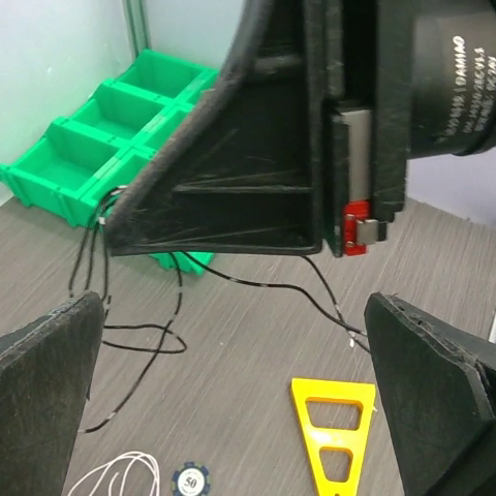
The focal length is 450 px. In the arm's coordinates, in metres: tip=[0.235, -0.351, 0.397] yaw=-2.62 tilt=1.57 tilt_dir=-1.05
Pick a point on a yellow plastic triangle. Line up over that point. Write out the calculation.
Yellow plastic triangle: pixel (324, 392)
Spot straight below the gripper: below the picture
Gap right in the picture ≈ 0.097 m
Gap up in the picture ≈ 0.121 m
Picture right, in the arm's axes = (cos(yaw), sin(yaw)) = (cos(-2.62), sin(-2.62)) = (-0.867, -0.498)
Picture up, in the arm's axes = (-sin(yaw), cos(yaw)) = (0.498, -0.867)
Move = gap right × picture right + gap up × picture up = 0.097 × (-0.867, -0.498) + 0.121 × (0.498, -0.867) = (-0.024, -0.153) m
Goal = tip + move = (0.235, -0.351) + (-0.024, -0.153) = (0.211, -0.504) m
Distance to move = √((-0.024)² + (-0.153)²) = 0.155 m
Already lined up (within 0.02 m)? 0.155 ≥ 0.02, so no
